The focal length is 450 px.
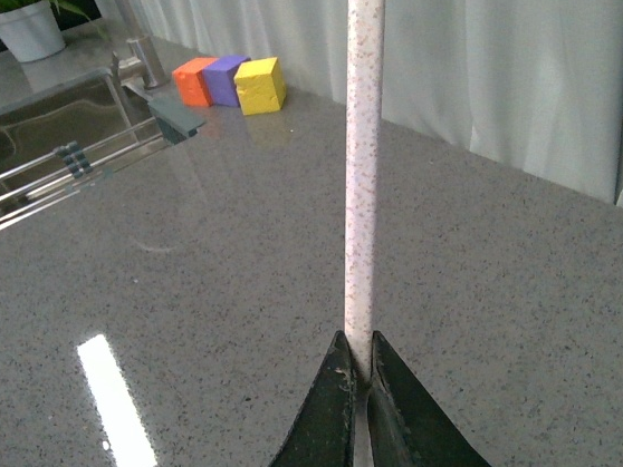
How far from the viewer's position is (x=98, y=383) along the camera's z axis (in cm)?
35.4

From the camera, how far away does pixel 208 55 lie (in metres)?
0.971

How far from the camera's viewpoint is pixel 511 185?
455 millimetres

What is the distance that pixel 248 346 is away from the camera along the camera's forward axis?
0.356 metres

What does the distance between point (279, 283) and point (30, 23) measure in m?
1.104

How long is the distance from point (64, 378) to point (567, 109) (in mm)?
492

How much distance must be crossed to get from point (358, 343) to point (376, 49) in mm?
56

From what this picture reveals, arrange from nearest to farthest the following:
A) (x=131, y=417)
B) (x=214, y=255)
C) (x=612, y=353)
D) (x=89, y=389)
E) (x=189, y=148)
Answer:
(x=612, y=353)
(x=131, y=417)
(x=89, y=389)
(x=214, y=255)
(x=189, y=148)

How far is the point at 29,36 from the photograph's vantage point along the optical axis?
1103 millimetres

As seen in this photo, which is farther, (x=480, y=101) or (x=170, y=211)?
(x=170, y=211)

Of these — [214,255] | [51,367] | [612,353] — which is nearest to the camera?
[612,353]

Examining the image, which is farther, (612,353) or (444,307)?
(444,307)

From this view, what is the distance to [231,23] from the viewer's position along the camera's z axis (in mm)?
811

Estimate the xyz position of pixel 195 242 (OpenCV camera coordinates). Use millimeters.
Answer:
(-126, 10, 485)

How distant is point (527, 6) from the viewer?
38.2cm

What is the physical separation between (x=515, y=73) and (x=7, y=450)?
21.05 inches

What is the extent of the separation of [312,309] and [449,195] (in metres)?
0.197

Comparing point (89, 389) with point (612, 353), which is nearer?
point (612, 353)

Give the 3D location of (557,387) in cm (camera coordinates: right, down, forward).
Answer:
(15.8, 9.9, 28.0)

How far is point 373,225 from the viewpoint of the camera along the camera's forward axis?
84 mm

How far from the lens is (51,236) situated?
556 millimetres

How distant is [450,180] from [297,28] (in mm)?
347

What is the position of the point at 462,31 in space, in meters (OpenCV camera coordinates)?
(0.152, -0.203, 0.449)
